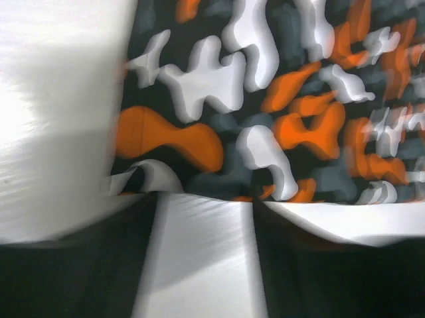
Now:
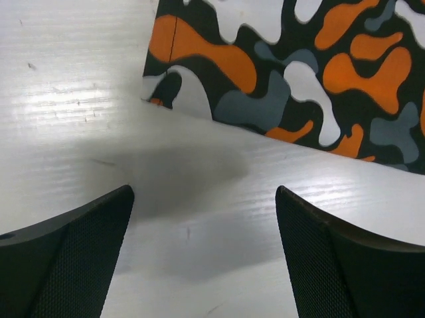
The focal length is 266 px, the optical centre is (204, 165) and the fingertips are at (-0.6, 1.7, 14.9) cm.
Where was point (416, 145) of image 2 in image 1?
[354, 183]
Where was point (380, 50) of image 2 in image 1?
[322, 106]
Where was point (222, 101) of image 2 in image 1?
[193, 184]
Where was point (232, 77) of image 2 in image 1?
[201, 155]
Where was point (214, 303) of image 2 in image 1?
out of view
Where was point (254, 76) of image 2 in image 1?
[221, 151]
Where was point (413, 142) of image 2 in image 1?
[352, 180]
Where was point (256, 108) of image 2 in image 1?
[226, 183]
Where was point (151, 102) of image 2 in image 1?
[120, 195]
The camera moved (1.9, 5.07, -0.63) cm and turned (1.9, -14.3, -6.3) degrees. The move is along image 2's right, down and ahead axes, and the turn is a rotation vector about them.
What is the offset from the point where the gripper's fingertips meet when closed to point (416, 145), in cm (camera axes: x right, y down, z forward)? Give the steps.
Match in image 1: (354, 183)
Lens distortion: small
With the camera's turn undone = (354, 183) rotated by (-1.9, 14.3, 6.3) degrees = (455, 220)
Parallax in y = 220 - 145 = 75 px
Pixels from centre = 220 - 165 = 55 px
Depth = (focal length * move down - pixels from centre * move ahead) / parallax = (266 * 5.07 - 55 * (-0.63)) / 75 = (1348.62 - (-34.65)) / 75 = 1383.27 / 75 = 18.4 cm
Right of the camera ~ 15.1 cm
Down from the camera ~ -1.5 cm
Offset = (right, down, depth) - fingertips = (15.1, -1.5, 18.4) - (-0.6, 1.7, 14.9) = (15.7, -3.2, 3.5) cm
Between the fingers? no
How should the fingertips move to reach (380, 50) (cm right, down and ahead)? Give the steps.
Match in image 1: (322, 106)
Lens distortion: small
With the camera's turn undone = (322, 106) rotated by (-1.9, 14.3, 6.3) degrees = (419, 126)
Parallax in y = 126 - 50 = 76 px
Pixels from centre = 126 - 165 = -39 px
Depth = (focal length * move down - pixels from centre * move ahead) / parallax = (266 * 5.07 - (-39) * (-0.63)) / 76 = (1348.62 - 24.57) / 76 = 1324.05 / 76 = 17.4 cm
Right of the camera ~ 11.9 cm
Down from the camera ~ -7.9 cm
Offset = (right, down, depth) - fingertips = (11.9, -7.9, 17.4) - (-0.6, 1.7, 14.9) = (12.5, -9.6, 2.5) cm
Between the fingers? no
